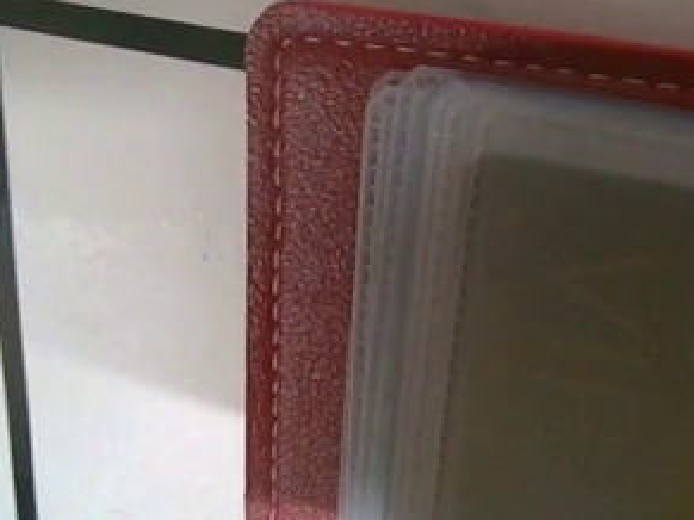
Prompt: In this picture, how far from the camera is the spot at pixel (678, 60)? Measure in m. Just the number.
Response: 0.080

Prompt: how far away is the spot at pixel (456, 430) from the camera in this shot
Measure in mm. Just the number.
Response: 93

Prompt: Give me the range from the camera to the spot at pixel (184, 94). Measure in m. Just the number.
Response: 0.106

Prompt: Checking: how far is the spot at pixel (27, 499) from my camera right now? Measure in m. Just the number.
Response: 0.141

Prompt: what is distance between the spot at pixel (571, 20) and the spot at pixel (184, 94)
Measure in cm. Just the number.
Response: 4.4

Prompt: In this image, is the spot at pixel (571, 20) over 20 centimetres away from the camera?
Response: No.

